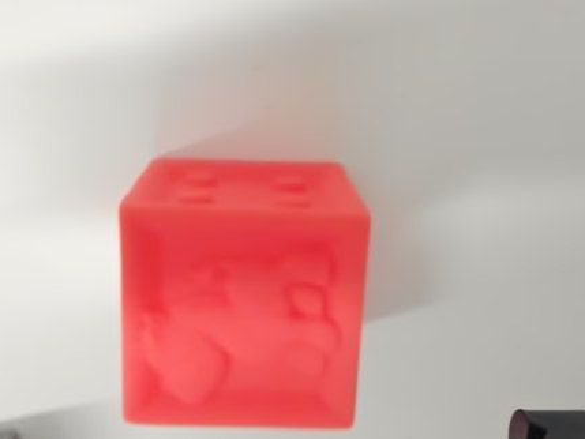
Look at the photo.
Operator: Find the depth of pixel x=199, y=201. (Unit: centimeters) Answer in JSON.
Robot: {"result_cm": 15.6}
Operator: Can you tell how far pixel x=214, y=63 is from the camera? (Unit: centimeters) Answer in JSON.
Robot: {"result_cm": 19.0}
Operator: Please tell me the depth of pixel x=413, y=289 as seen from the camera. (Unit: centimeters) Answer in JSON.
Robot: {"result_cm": 21.0}
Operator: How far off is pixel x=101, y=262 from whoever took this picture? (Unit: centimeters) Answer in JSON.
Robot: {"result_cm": 20.2}
